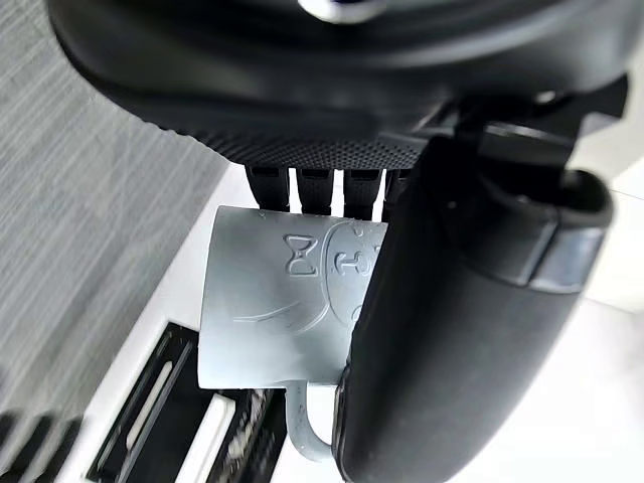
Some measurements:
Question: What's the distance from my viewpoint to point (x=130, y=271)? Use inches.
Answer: 42.4 inches

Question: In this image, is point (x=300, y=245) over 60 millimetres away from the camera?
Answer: yes

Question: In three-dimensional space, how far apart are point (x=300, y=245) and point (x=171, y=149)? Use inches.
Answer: 47.2 inches

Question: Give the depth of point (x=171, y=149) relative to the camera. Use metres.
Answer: 1.079 metres

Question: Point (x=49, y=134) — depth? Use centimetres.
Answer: 70.0 centimetres

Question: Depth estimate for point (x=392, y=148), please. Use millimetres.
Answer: 69 millimetres

